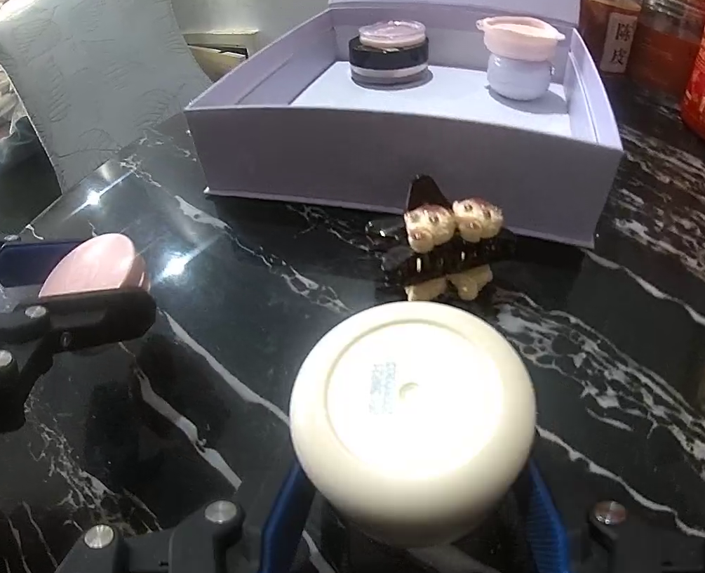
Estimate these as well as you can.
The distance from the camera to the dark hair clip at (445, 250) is 16.1 cm.
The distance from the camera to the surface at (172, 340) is 18.4 cm.
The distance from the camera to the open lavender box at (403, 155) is 19.2 cm.
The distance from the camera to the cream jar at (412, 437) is 7.8 cm.
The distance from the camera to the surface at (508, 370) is 8.3 cm.
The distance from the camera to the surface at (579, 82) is 25.3 cm.
